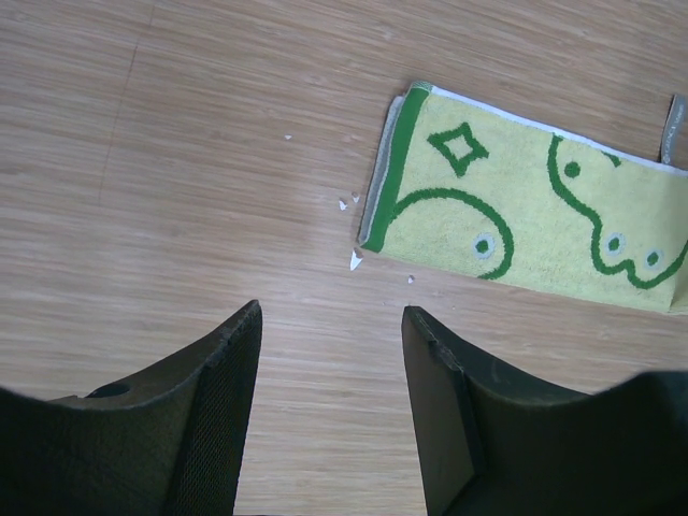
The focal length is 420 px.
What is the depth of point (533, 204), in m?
0.322
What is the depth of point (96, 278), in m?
0.280
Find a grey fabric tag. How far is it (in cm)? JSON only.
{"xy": [664, 160], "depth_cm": 35.0}
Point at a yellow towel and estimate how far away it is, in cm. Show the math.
Pixel: (486, 192)
Edges: (520, 285), (555, 128)
Span in the image = √((555 - 520)² + (285 - 128)²) = 161 px
True span ≈ 12.5 cm
Depth = focal length · true span / span in the image = 420 · 12.5 / 161 = 32.6 cm
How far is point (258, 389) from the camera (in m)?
0.319
